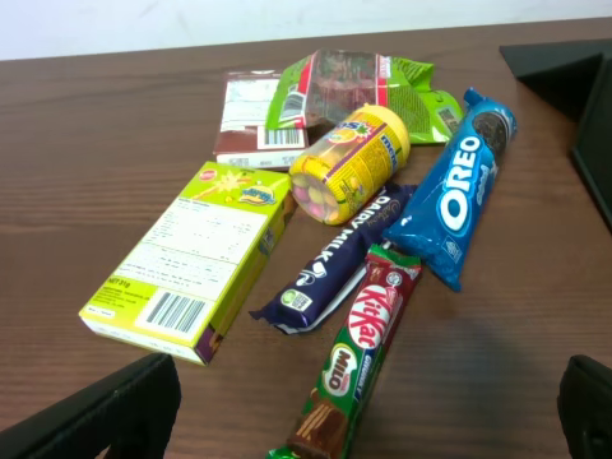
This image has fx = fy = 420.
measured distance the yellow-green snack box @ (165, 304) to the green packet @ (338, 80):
259 millimetres
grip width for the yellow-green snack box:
80 millimetres
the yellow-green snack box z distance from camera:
239 millimetres
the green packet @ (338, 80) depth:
396 millimetres
